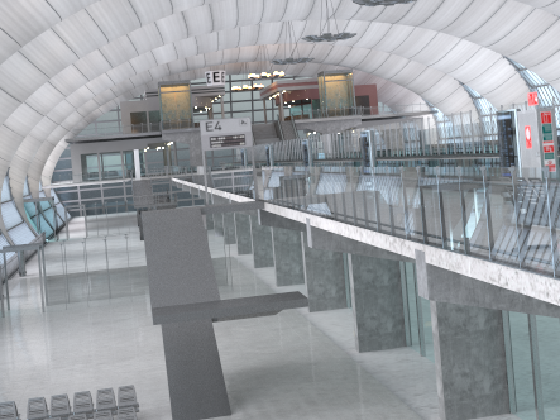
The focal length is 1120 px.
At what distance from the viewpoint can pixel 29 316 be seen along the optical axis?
52.6m

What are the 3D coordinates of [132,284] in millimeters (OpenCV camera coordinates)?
(-6822, 3411, 54121)

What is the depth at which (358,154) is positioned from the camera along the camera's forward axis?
165ft

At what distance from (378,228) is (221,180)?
30613mm

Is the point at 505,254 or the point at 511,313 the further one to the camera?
the point at 511,313

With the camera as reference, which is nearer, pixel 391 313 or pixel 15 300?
pixel 391 313

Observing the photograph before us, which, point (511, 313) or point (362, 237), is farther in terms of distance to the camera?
point (511, 313)

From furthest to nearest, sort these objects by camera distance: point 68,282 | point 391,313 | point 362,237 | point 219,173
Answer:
point 68,282 → point 219,173 → point 391,313 → point 362,237

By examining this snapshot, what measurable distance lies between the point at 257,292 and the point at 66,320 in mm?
8635

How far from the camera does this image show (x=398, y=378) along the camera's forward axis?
1227 inches

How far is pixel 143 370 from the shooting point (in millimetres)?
36206

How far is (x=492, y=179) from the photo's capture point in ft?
39.4

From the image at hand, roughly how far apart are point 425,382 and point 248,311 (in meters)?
6.26

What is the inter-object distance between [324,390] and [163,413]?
4182mm

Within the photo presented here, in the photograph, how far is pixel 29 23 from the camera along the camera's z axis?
158 ft

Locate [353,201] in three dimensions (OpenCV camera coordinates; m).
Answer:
(1.31, -0.15, 19.96)

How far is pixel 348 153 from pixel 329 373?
21.6m

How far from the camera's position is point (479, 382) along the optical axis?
25899mm

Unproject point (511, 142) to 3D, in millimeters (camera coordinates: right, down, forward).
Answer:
(4530, -1315, 21648)

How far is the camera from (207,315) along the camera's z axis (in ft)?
87.4

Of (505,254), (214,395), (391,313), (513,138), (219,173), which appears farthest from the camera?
(219,173)

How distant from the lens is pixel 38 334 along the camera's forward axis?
4655cm

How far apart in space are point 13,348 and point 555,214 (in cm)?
3584
